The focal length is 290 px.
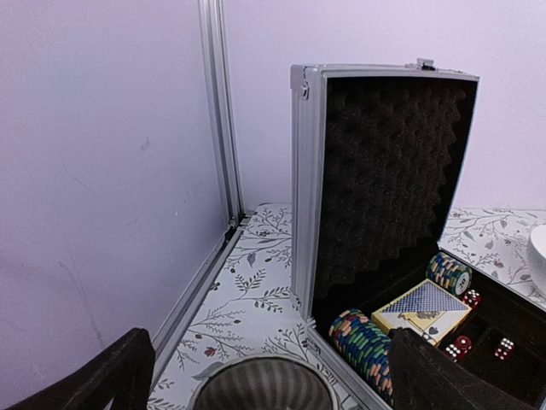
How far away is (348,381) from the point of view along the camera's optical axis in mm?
198

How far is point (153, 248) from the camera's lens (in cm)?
32.7

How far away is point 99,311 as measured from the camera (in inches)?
9.32

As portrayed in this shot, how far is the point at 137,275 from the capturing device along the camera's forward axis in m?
0.299

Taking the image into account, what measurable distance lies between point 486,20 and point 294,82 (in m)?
0.436

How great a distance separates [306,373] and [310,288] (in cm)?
7.0

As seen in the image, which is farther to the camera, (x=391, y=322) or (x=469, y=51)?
(x=469, y=51)

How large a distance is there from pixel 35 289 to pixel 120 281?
0.106 meters

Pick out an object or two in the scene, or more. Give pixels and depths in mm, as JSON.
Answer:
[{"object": "case lid", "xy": [384, 162], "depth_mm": 197}, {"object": "ribbed round cup", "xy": [260, 386], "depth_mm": 169}, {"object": "card box", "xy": [422, 311], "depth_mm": 240}]

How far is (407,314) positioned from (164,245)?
29.1 centimetres

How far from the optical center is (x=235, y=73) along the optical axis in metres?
0.461

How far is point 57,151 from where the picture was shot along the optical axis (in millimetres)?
194

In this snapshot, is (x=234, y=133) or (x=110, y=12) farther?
(x=234, y=133)

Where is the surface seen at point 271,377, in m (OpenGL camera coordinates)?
(0.001, -0.117, -0.169)

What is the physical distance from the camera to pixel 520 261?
12.05 inches

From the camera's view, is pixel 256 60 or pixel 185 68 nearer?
pixel 185 68

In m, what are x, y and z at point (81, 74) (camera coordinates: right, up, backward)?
(-0.171, 0.114, -0.208)

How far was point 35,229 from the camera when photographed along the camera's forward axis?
0.573 ft
